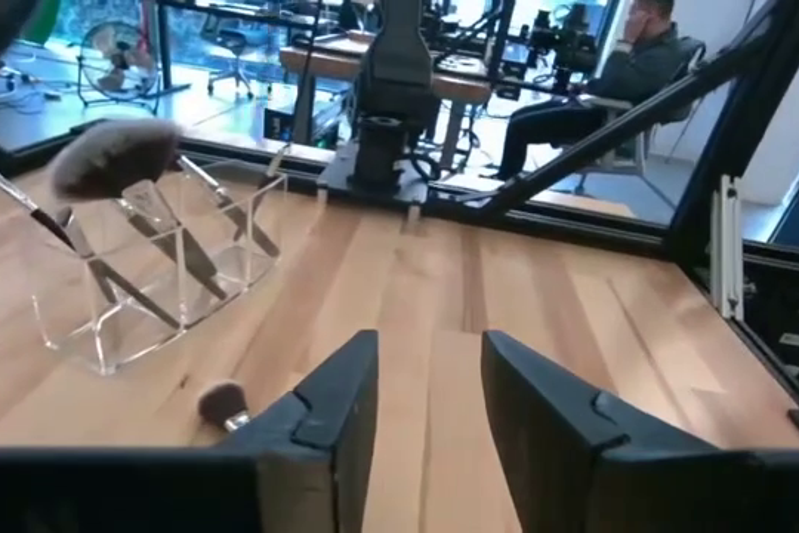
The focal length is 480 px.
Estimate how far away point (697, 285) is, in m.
0.521
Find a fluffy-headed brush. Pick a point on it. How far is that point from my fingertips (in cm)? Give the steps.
Where the fingertips would meet: at (433, 355), depth ≈ 11.0 cm
Fluffy-headed brush: at (114, 156), depth ≈ 26.2 cm
Ahead = object depth − fingertip depth = 26.2 − 11.0 = 15.2 cm
Right of the fingertips ≈ -16.2 cm
Down from the fingertips ≈ -8.3 cm
Total distance = √(ahead² + right² + down²) = √(15.2² + (-16.2)² + (-8.3)²) = 23.7 cm
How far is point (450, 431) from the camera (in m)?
0.289
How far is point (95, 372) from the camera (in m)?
0.290
